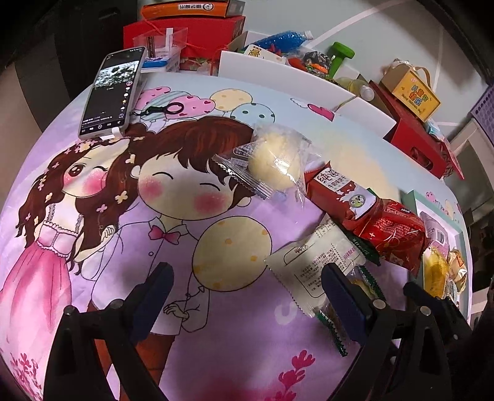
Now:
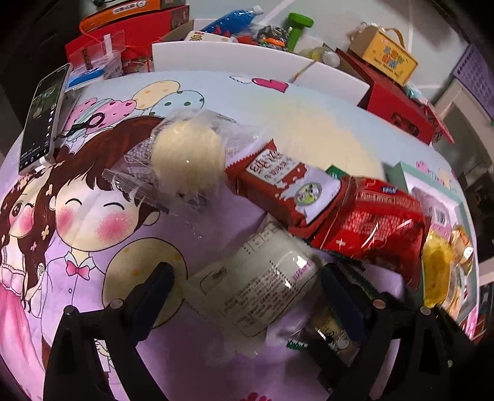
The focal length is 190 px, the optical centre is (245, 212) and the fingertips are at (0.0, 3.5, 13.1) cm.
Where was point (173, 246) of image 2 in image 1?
[262, 225]
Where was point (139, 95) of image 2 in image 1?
[216, 97]
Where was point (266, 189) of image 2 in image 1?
[329, 194]
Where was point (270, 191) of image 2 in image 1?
[332, 195]
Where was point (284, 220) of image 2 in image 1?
[340, 216]
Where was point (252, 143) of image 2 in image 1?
[316, 161]
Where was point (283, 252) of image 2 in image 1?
[339, 238]
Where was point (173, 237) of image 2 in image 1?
[262, 218]
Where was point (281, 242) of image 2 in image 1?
[337, 232]
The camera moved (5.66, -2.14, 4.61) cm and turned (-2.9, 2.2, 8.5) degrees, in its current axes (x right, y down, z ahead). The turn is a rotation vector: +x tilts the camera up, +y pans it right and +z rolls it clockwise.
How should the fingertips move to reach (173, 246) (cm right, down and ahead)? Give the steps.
In image 1: (262, 225)
Lens distortion: small
With the camera's turn undone = (262, 225) rotated by (2.9, -2.2, -8.5) degrees = (256, 213)
Parallax in x = 256 - 173 = 83 px
Pixels from centre = 256 - 245 = 11 px
Depth = (focal length * move right - pixels from centre * move ahead) / parallax = (190 * 5.66 - 11 * 4.61) / 83 = (1075.4 - 50.71) / 83 = 1024.69 / 83 = 12.3 cm
Right of the camera ≈ -5.1 cm
Down from the camera ≈ 2.4 cm
From the fingertips = (right, down, depth) - fingertips = (-5.1, 2.4, 12.3) - (0.0, 3.5, 13.1) = (-5.1, -1.1, -0.8) cm
If I closed now, would that point be between the fingertips? no
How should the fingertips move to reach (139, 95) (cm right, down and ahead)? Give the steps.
In image 1: (216, 97)
Lens distortion: too large to triangulate
Depth by eye ≈ 17.5 cm
Right of the camera ≈ -13.2 cm
Down from the camera ≈ -14.5 cm
From the fingertips = (right, down, depth) - fingertips = (-13.2, -14.5, 17.5) - (0.0, 3.5, 13.1) = (-13.2, -18.0, 4.4) cm
If I closed now, would that point be between the fingertips? no
